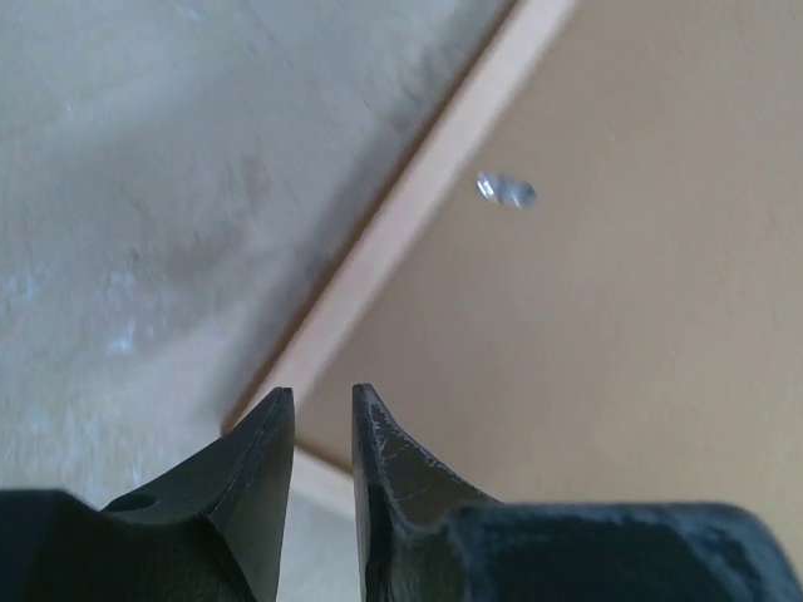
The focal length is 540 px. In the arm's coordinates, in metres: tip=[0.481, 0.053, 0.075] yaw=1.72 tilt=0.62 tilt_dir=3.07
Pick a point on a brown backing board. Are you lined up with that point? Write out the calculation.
Brown backing board: at (611, 341)
Spot straight below the gripper: (305, 335)
Gap right in the image ≈ 0.132 m
Gap up in the image ≈ -0.009 m
Image right, in the arm's axes = (cos(yaw), sin(yaw)) = (cos(1.72), sin(1.72)) = (-0.149, 0.989)
Image up, in the arm's axes = (-sin(yaw), cos(yaw)) = (-0.989, -0.149)
Move = gap right × image right + gap up × image up = 0.132 × (-0.149, 0.989) + (-0.009) × (-0.989, -0.149) = (-0.011, 0.132) m
New position = tip + move = (0.481, 0.053) + (-0.011, 0.132) = (0.470, 0.185) m
Distance to move = √((-0.011)² + 0.132²) = 0.132 m
Lined up (within 0.02 m)? 0.132 ≥ 0.02, so no
